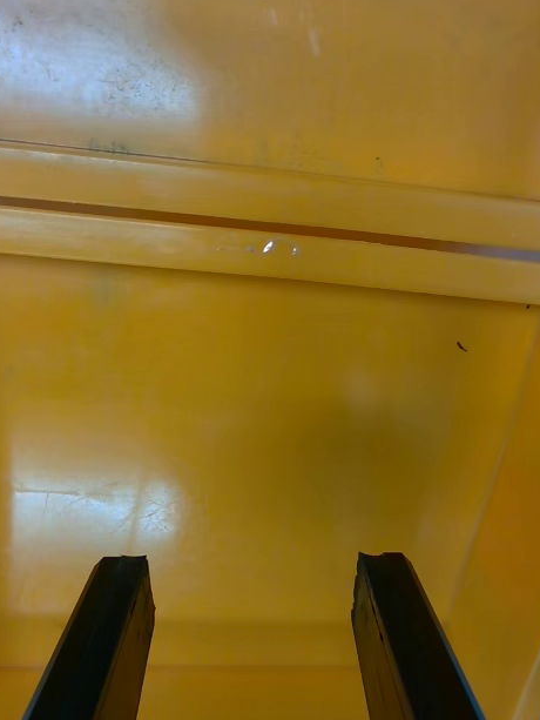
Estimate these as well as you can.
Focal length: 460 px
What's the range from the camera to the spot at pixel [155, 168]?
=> I'd say 19.7cm.
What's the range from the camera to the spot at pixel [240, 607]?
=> I'd say 29.3cm.
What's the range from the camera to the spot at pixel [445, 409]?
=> I'd say 25.9cm.
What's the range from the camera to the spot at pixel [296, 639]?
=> I'd say 30.7cm.
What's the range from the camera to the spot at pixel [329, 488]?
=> I'd say 26.8cm.
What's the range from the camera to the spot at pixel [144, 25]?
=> I'd say 18.2cm.
